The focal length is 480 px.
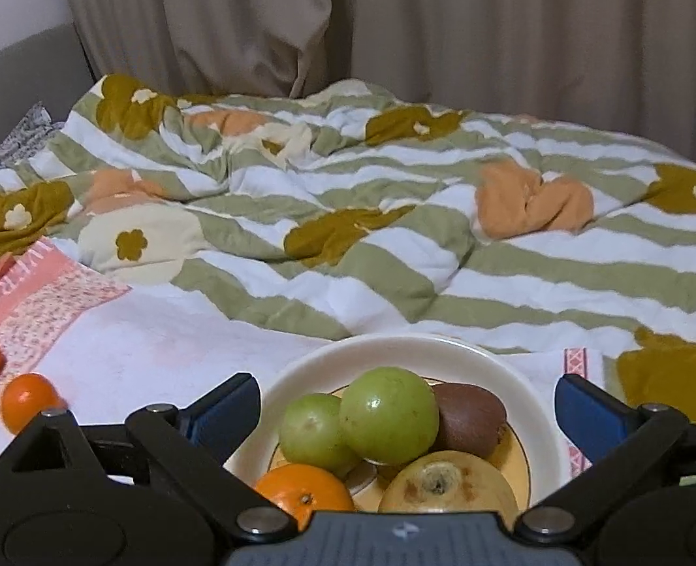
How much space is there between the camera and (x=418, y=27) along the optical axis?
1225 mm

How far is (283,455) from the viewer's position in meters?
0.28

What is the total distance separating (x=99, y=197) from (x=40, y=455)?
3.450ft

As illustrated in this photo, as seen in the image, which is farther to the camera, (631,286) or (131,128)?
(131,128)

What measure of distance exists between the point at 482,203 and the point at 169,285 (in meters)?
0.53

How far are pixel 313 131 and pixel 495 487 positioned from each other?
101.0 centimetres

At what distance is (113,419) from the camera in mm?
345

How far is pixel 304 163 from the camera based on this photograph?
1.05 m

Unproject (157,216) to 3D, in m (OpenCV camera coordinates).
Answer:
(-0.362, -0.120, 0.866)

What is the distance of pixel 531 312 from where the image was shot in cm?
63.7

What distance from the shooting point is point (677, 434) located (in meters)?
0.07

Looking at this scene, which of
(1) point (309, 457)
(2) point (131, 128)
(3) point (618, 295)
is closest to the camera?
(1) point (309, 457)

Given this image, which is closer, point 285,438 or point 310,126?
point 285,438

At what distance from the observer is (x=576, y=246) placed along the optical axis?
727mm

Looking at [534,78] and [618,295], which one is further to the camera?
[534,78]

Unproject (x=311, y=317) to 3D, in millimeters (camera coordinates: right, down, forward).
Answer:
(-46, 44, 624)

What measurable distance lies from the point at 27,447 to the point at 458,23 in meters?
1.35

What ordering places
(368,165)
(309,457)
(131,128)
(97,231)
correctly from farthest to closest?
(131,128) → (368,165) → (97,231) → (309,457)

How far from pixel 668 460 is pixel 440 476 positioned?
0.17 metres

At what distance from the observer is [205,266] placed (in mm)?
793

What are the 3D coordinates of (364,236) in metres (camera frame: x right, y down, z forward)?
(0.025, -0.071, 0.748)

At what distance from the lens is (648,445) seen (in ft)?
0.23

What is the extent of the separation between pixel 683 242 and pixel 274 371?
691mm
